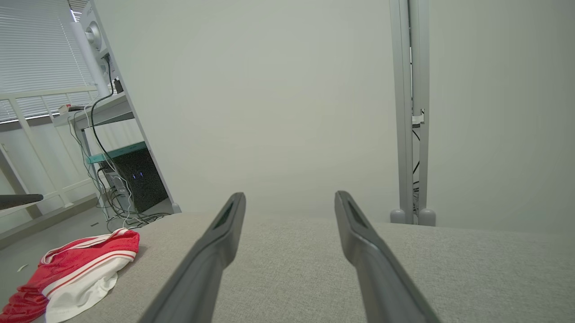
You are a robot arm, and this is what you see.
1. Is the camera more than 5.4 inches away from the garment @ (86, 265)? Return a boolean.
true
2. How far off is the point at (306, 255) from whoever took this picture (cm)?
30.6 centimeters
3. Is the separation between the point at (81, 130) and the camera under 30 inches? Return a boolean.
false
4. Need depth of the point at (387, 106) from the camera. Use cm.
51.6 centimeters
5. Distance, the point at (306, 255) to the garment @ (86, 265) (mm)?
351 millimeters
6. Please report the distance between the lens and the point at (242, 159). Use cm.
75.5 centimeters
